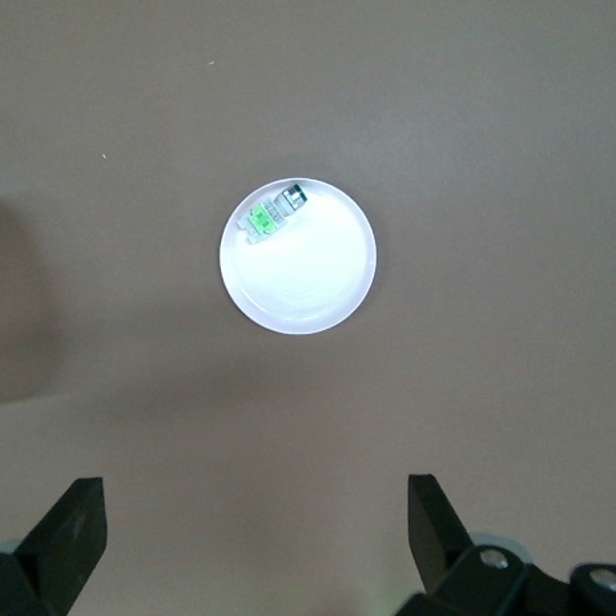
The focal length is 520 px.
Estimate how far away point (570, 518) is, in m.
0.666
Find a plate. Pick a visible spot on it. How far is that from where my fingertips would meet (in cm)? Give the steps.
Where the fingertips would meet: at (256, 486), depth ~ 16.4 cm
Plate: at (297, 282), depth ~ 62.7 cm
Ahead = object depth - fingertip depth = 62.7 - 16.4 = 46.3 cm
Right of the fingertips ~ 1.9 cm
Down from the fingertips ~ -7.9 cm
Straight-line distance = sqrt(ahead**2 + right**2 + down**2) = sqrt(46.3**2 + 1.9**2 + (-7.9)**2) = 47.0 cm
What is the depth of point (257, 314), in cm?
62.5
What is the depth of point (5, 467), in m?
0.675
